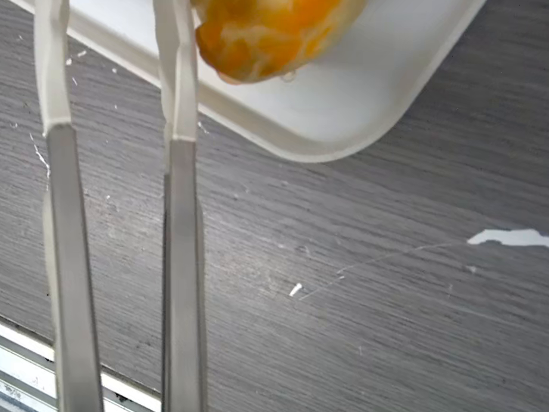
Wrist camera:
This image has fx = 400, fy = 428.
The depth of the spot at column 472, row 341 is 0.220 m.
From the viewpoint of this photo, the spot at column 123, row 237 is 0.215 m away.
The spot at column 379, row 111 appears at a camera distance of 0.196 m.
Weighing the spot at column 369, row 390 against the spot at column 254, row 120 for camera distance, the nearer is the spot at column 254, row 120.
In camera coordinates, the spot at column 6, row 234 has a depth of 0.218 m.
